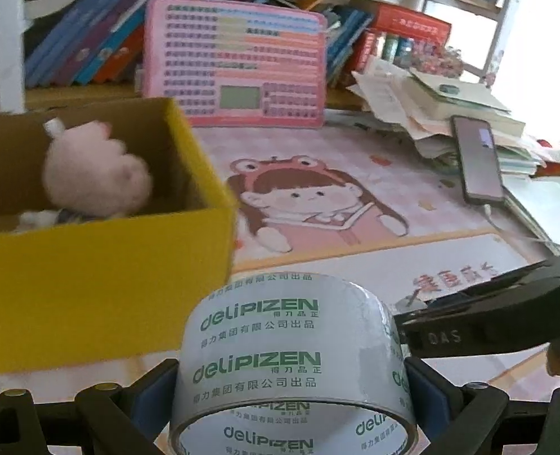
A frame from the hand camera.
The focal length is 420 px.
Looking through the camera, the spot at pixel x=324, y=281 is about 119 mm away.
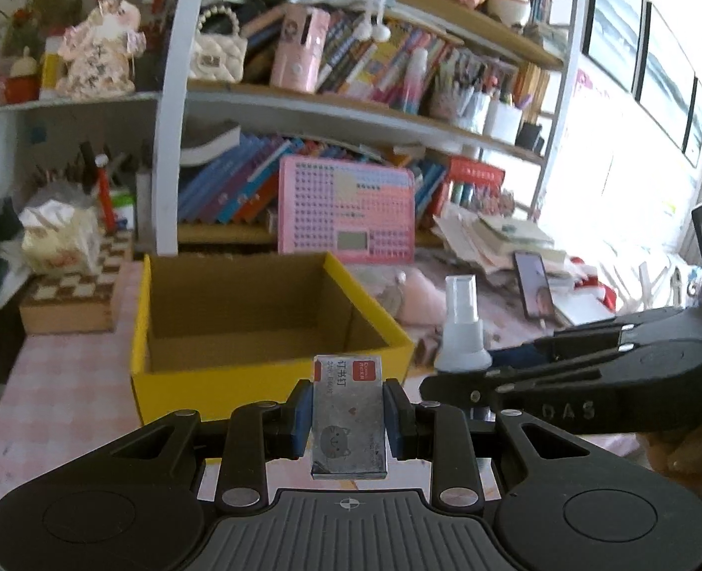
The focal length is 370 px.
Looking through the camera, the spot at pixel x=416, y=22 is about 664 mm away.
